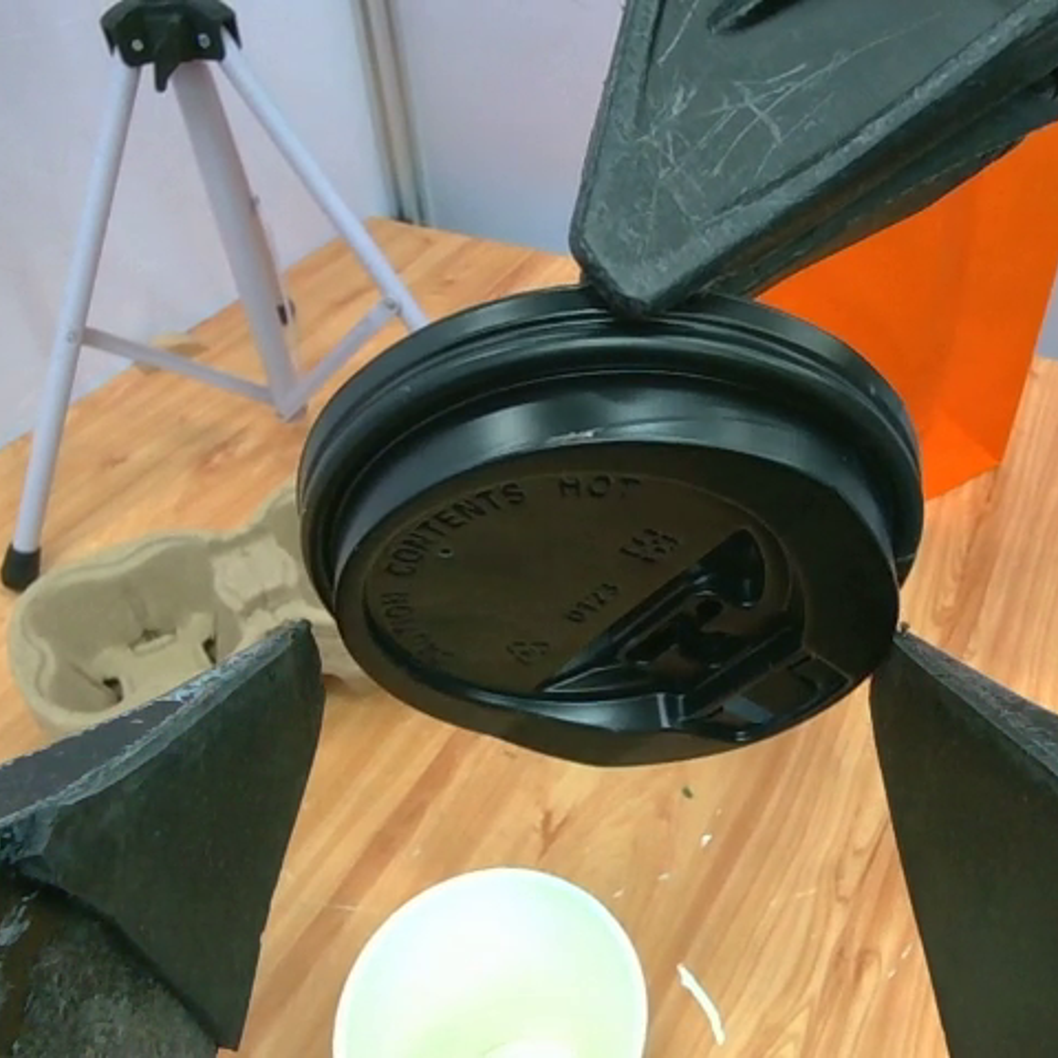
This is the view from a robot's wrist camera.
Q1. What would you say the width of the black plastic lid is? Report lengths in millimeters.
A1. 80 mm

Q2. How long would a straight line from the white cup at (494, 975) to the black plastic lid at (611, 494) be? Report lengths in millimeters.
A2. 261 mm

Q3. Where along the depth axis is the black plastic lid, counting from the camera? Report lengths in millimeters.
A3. 114 mm

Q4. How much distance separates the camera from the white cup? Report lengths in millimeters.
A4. 322 mm

